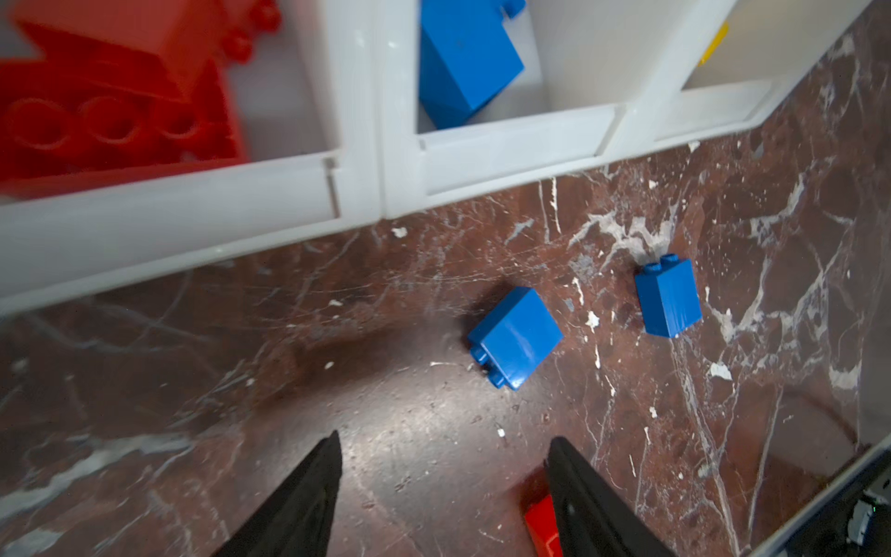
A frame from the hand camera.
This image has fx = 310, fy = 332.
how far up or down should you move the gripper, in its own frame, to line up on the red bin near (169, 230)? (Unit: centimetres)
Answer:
Move 6.0 centimetres up.
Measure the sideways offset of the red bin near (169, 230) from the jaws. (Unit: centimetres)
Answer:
Just about 7.6 centimetres to the left.
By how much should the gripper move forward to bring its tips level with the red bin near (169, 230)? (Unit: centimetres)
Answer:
About 2.1 centimetres.
